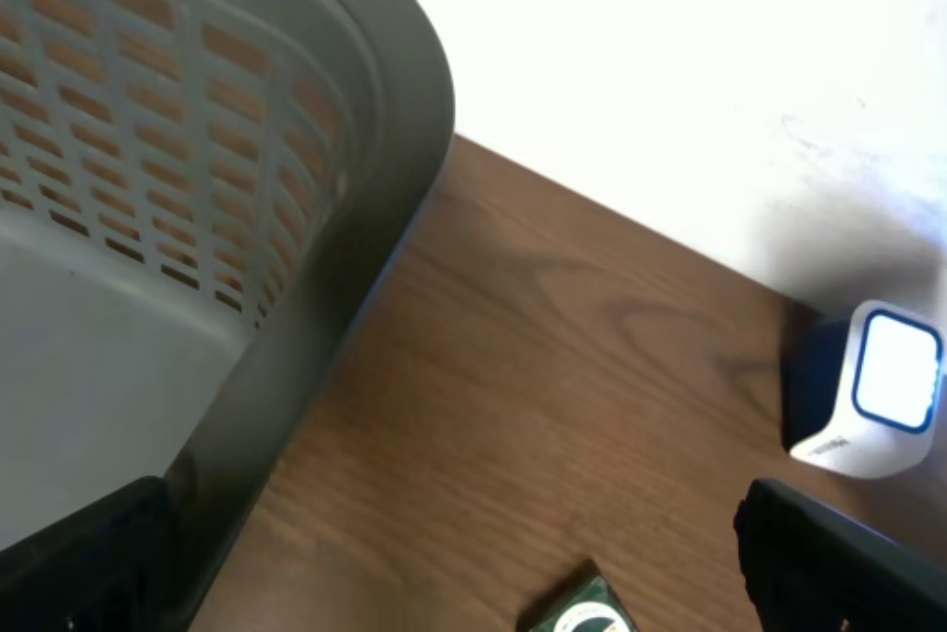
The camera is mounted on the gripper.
[request] Please say distance from gripper finger tip until the grey basket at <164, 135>.
1. 103.3 centimetres 2. 225.4 centimetres 3. 21.7 centimetres 4. 47.3 centimetres
[reply] 3
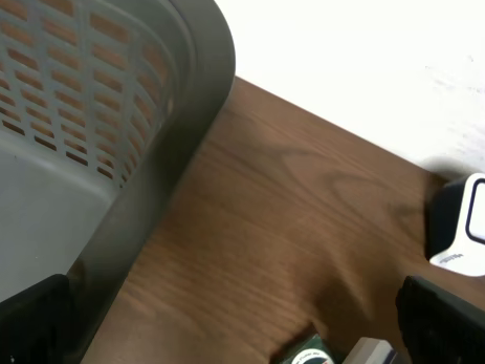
[request] Please say distance from gripper finger tip until the grey basket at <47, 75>.
1. 16.6 centimetres 2. 23.6 centimetres
[reply] 2
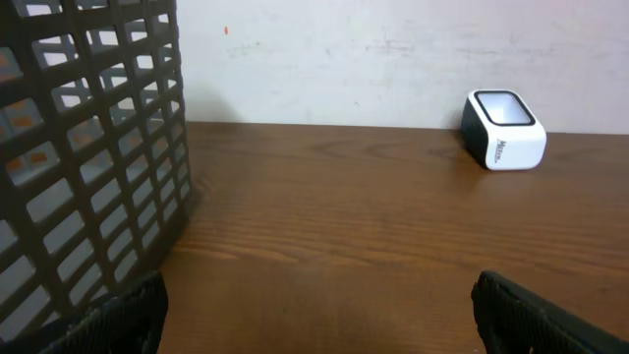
[request] Please say distance from gripper finger tip until the grey basket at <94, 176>.
1. 68.0 centimetres 2. 128.6 centimetres 3. 19.0 centimetres 4. 36.0 centimetres
[reply] 3
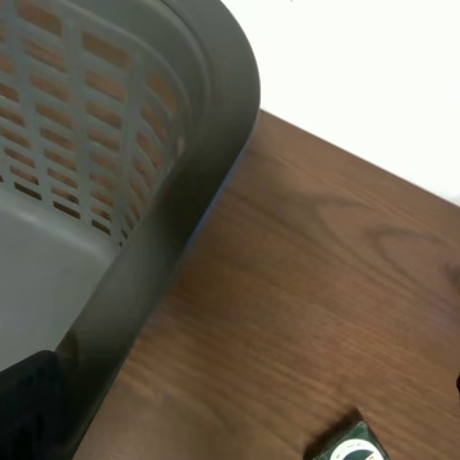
[request] Please say distance from gripper finger tip until the grey basket at <50, 116>.
1. 23.2 centimetres 2. 48.6 centimetres
[reply] 1
